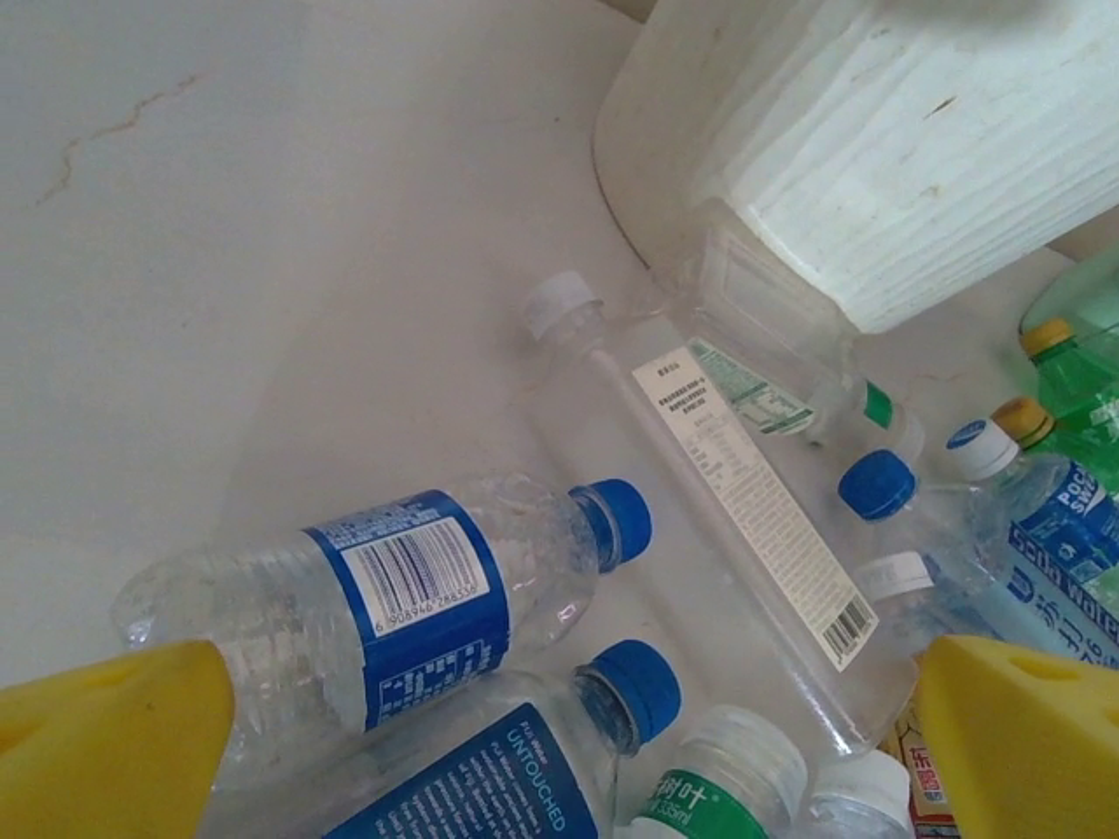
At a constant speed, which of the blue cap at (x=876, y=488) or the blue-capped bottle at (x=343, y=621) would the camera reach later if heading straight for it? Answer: the blue cap
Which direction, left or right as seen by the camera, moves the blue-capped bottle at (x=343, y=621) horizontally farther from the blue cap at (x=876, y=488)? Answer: left
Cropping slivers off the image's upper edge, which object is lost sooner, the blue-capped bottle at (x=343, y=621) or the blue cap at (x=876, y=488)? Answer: the blue cap
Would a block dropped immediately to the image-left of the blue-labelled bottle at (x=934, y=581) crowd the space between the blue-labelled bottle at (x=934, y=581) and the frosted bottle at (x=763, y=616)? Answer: yes
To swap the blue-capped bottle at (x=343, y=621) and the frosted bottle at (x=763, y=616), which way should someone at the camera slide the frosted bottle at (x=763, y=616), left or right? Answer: left
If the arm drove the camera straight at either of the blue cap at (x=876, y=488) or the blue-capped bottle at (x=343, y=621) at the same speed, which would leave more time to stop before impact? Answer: the blue cap
